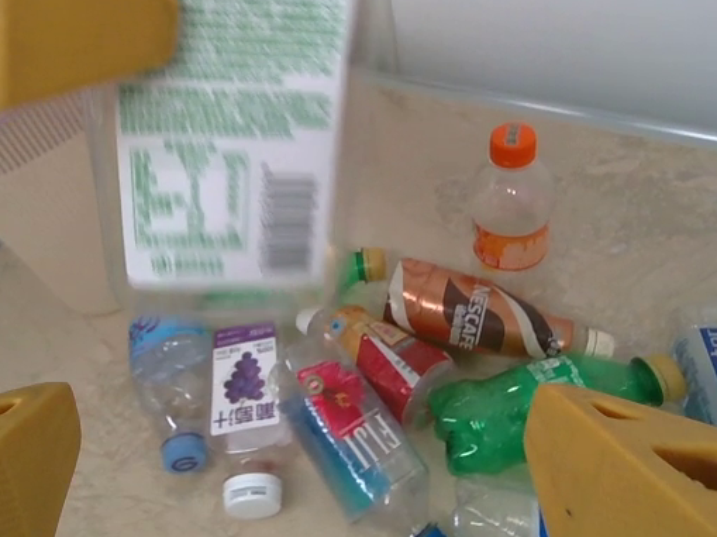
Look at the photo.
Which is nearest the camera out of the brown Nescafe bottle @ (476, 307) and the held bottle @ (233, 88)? The held bottle is closer to the camera.
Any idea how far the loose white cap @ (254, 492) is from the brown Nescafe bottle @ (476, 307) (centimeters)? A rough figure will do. Estimated: 20 centimetres.
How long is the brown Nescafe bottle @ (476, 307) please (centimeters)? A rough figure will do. Around 15 centimetres, longest side.
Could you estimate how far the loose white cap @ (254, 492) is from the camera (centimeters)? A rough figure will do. Approximately 37 centimetres.
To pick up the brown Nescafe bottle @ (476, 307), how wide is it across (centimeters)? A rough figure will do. Looks like 5 centimetres.
